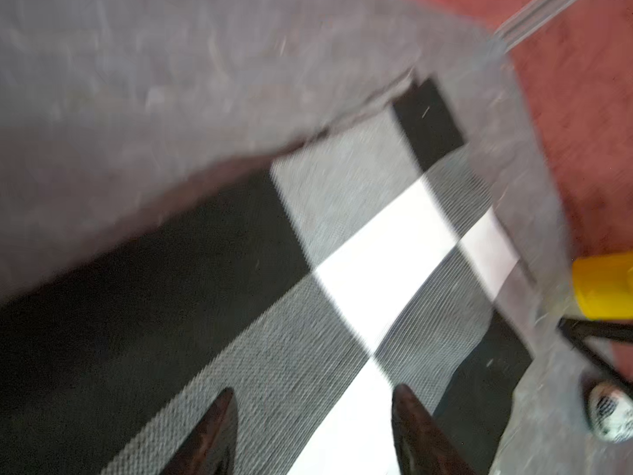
- Would the point at <532, 303> be more than 0.9 metres from the camera in this shot?
- No.
- Need depth of the point at <478, 150> from the camera. Use meters. No need to be exact.
- Roughly 0.40 metres.
- how far apart the point at <555, 403> and the point at <319, 289>
Use meters. No need to be exact.
- Roughly 0.36 metres.
- For the log: distance between the point at <532, 303> and the point at <347, 306>, in meters? No need to be exact.
- Roughly 0.30 metres.
- Which is farther out, the point at <120, 341> or the point at <340, 139>?
- The point at <340, 139>.
- Who's farther from the camera here, the point at <555, 403> or the point at <319, 289>?
- The point at <555, 403>.
- What distance separates the point at <347, 306> from the camera, in meters? No need to be exact.
- Roughly 0.24 metres.
